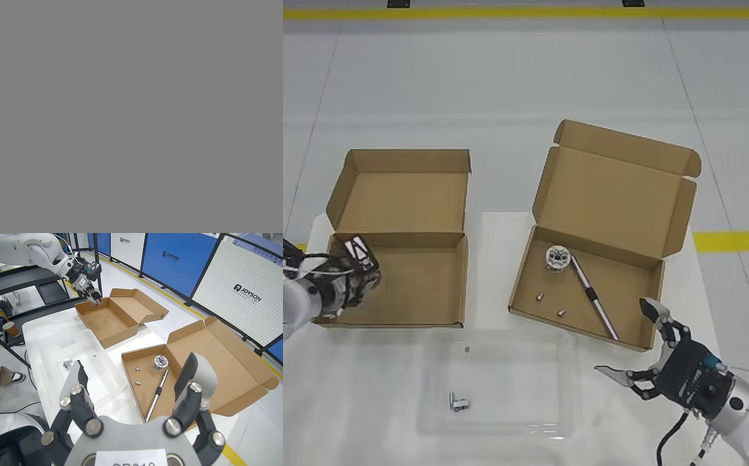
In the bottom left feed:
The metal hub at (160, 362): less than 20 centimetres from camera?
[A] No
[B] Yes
[A]
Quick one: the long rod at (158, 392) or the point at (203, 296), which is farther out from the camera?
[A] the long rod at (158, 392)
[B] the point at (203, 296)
[B]
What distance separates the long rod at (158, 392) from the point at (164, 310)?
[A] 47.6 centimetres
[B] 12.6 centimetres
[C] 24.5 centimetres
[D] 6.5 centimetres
[A]
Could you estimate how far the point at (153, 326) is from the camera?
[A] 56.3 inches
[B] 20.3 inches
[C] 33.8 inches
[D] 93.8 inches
[A]
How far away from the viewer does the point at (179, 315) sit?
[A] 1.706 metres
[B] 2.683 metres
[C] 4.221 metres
[A]
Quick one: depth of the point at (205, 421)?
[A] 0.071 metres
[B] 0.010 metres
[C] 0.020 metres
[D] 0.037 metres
[A]
